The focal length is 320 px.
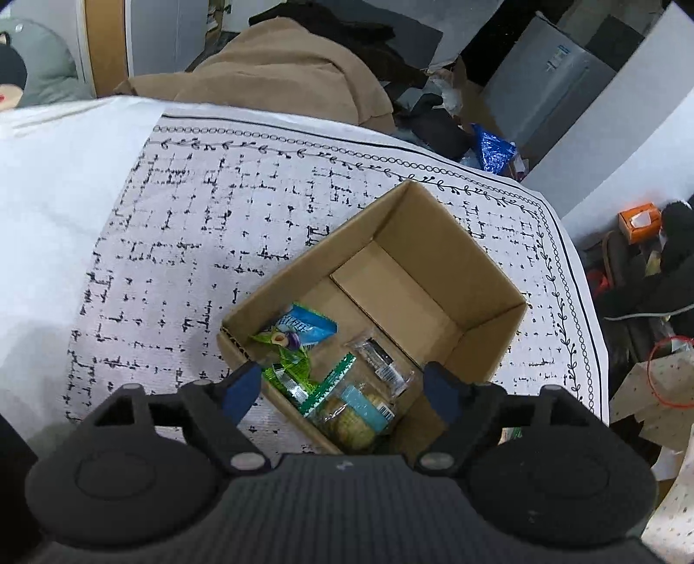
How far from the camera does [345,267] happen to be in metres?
0.316

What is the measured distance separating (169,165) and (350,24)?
1.403 m

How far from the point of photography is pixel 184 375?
0.234 meters

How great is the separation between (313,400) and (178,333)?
126 millimetres

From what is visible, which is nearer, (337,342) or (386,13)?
(337,342)

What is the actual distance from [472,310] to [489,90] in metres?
1.521

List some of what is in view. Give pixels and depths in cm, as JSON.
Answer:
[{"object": "open cardboard box", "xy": [482, 278], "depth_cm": 27.0}, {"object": "blue bag", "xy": [494, 147], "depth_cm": 97.9}, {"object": "blue packet", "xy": [306, 327], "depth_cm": 24.6}, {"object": "green packet", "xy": [286, 377], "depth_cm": 23.9}, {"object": "grey appliance", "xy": [546, 73], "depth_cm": 86.9}, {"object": "patterned white cloth", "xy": [194, 208], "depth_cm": 30.0}]

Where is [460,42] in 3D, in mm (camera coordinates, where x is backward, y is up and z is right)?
(-1340, 1395, 666)

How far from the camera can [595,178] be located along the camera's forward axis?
638mm

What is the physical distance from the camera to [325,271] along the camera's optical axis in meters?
0.290

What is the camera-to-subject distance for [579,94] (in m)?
0.828

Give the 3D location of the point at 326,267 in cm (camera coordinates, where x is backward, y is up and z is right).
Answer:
(-27.7, 1.8, -1.4)

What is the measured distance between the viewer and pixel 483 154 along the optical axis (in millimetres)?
996

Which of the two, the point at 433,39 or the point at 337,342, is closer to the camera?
the point at 337,342

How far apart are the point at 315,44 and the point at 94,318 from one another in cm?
78.1

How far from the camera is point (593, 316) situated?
40.3 cm

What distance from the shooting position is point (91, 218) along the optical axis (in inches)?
10.27

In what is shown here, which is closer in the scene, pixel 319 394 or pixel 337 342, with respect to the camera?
pixel 319 394
